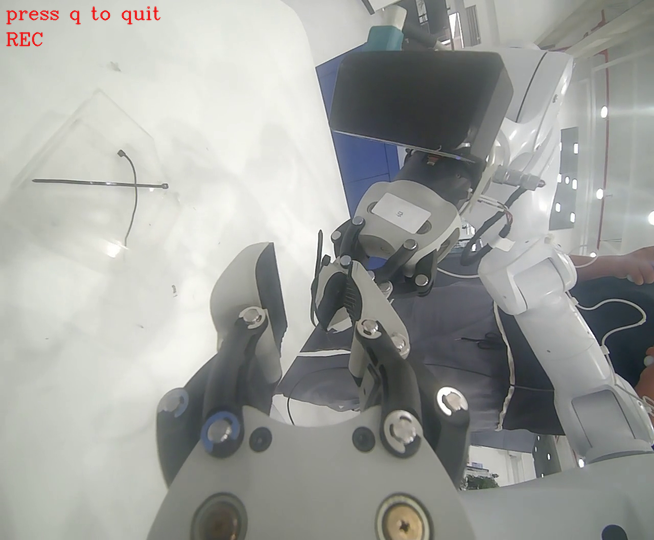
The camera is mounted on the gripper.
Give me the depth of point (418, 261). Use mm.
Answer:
163
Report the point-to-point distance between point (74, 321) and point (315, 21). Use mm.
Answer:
2881
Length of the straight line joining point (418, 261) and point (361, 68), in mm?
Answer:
113
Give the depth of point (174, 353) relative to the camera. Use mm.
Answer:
237
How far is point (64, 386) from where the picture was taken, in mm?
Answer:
162
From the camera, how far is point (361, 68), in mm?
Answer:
96
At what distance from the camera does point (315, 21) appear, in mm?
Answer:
2014
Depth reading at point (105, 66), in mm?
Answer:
193
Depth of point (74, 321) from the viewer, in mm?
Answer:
171
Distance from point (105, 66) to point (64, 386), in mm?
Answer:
263
